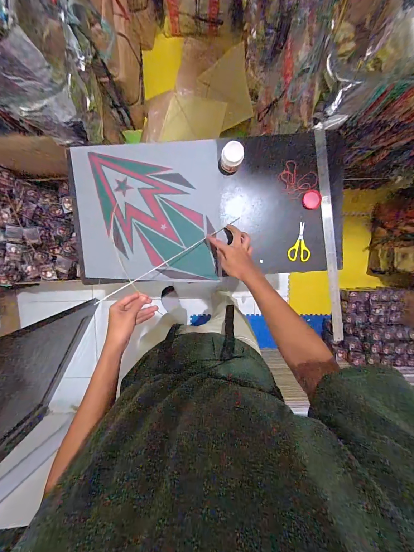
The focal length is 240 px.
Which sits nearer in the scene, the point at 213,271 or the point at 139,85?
the point at 213,271

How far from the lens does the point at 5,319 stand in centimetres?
138.9

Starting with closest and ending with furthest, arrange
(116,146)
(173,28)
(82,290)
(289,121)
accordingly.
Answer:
(116,146) < (289,121) < (173,28) < (82,290)

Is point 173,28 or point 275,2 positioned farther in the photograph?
point 173,28

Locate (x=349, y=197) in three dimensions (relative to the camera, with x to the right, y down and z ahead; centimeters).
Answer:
(95.1, -52.1, 157.5)

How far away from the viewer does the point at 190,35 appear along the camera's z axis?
1248mm

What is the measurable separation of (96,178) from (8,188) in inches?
21.06

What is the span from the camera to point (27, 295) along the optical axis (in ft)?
4.736

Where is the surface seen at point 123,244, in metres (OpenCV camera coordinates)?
(-0.251, -0.096, 0.713)

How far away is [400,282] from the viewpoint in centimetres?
125.9

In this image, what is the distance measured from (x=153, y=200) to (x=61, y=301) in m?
1.289

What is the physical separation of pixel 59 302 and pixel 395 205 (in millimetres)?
2113

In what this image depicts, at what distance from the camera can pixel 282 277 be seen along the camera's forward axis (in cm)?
144.4

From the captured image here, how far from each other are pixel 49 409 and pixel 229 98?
2.101 m

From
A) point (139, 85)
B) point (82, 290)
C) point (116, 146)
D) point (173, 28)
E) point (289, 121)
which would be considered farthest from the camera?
point (82, 290)

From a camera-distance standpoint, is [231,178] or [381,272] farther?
[381,272]

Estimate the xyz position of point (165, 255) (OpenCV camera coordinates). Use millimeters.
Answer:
(-128, -64, 723)

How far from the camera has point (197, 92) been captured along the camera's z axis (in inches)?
52.78

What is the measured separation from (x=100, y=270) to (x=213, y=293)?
2.661 feet

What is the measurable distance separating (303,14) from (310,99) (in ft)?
0.862

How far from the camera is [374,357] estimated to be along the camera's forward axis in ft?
3.905

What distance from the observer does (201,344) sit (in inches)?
19.53

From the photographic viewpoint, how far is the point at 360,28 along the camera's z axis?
18.17 inches
